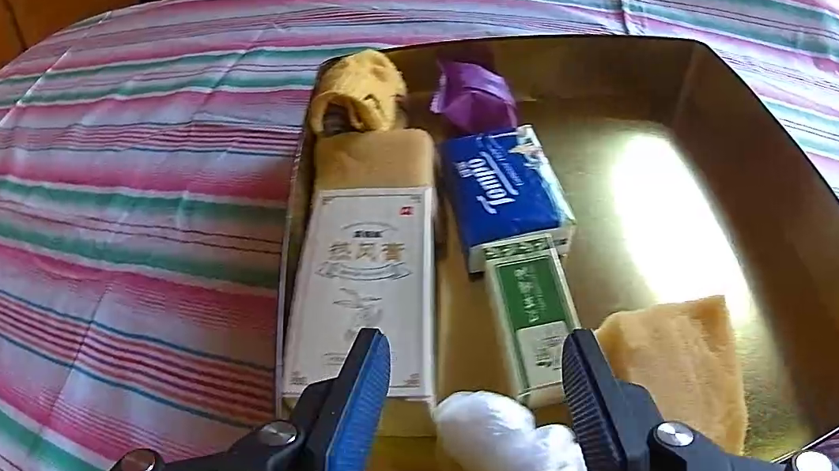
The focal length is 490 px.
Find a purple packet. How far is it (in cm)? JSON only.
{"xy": [478, 103], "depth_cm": 28.1}
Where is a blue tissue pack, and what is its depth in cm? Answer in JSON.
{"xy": [505, 192], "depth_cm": 23.6}
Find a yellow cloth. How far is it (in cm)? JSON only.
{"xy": [364, 81], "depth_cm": 26.1}
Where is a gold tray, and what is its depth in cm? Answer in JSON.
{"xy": [693, 196], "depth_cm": 28.9}
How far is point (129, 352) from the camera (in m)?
0.206
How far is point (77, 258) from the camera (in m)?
0.246
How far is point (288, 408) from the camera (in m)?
0.151
